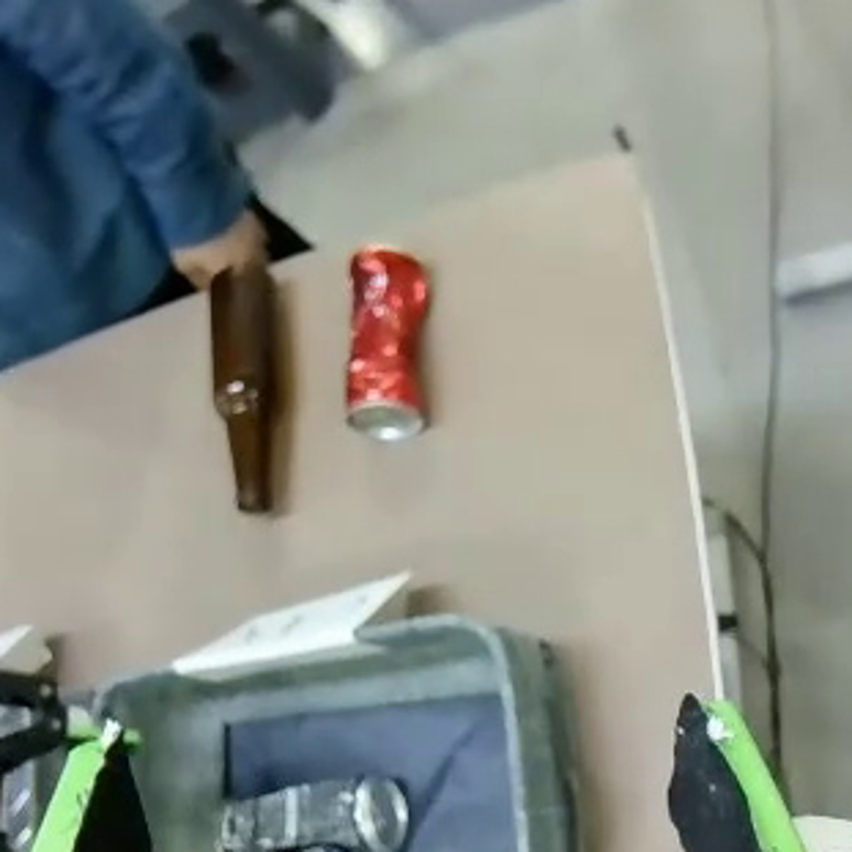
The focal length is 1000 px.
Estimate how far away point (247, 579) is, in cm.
71.5
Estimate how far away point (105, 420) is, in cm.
83.6
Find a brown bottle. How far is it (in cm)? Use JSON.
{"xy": [245, 343], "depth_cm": 71.8}
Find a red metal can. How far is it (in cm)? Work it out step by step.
Pixel: (393, 286)
Opposite edges: (385, 439), (390, 250)
Span in the image = √((390 - 385)² + (439 - 250)²) = 189 px
True span ≈ 13.3 cm
Distance = focal length · true span / span in the image = 1000 · 13.3 / 189 = 70.4 cm
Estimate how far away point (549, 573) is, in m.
0.605
